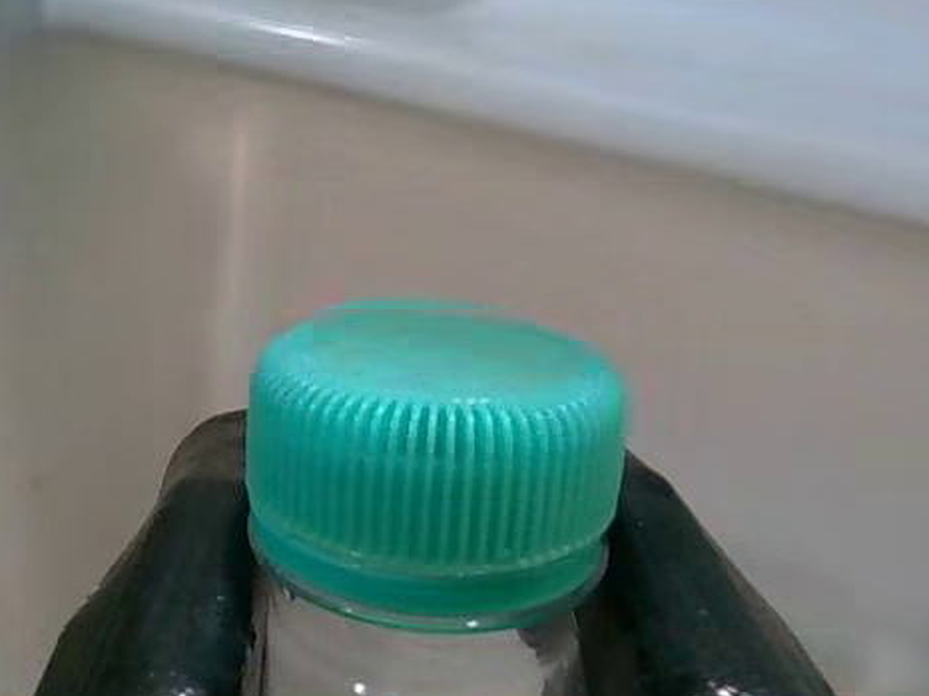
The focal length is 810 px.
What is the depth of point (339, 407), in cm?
6.0
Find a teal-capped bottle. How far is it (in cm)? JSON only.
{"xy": [435, 445], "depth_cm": 5.8}
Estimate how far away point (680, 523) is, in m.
0.072
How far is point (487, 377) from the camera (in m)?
0.065
